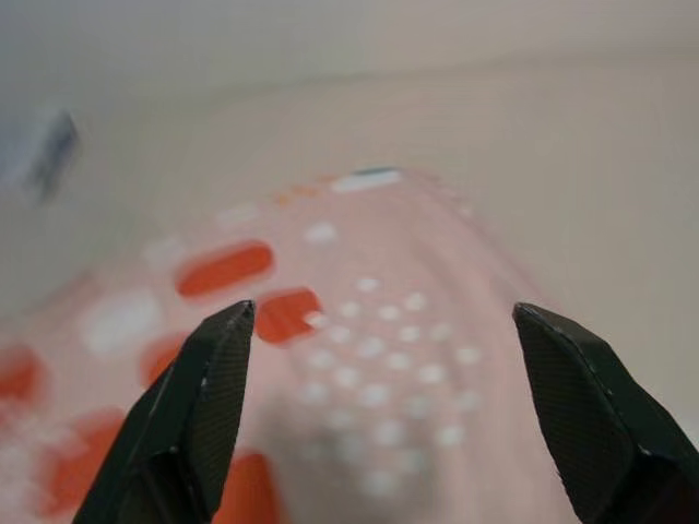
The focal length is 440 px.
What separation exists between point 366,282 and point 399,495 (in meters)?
0.129

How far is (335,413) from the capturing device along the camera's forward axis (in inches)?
9.68

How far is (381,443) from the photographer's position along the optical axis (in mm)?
237

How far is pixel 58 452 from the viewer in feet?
0.830

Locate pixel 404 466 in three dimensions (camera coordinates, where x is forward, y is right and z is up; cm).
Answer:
(23.2, 2.9, -11.4)

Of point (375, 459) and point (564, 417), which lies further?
point (375, 459)

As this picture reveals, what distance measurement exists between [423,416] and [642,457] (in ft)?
0.611

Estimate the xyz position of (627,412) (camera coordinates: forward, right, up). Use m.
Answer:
(0.071, 0.045, -0.026)

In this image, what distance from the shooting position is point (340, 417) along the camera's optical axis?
245 millimetres

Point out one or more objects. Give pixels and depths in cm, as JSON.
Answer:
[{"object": "dotted pillow", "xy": [371, 326], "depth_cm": 27.4}]

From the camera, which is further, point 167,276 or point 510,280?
point 167,276

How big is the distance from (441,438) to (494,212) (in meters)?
0.286

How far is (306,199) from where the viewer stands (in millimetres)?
385

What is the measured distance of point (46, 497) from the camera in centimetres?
23.8

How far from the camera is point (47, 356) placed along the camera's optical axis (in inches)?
12.03

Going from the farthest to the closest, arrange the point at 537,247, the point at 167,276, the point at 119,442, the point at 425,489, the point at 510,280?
the point at 537,247, the point at 167,276, the point at 510,280, the point at 425,489, the point at 119,442

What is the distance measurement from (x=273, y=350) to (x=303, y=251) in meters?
0.084

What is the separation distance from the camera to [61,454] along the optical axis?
9.91 inches
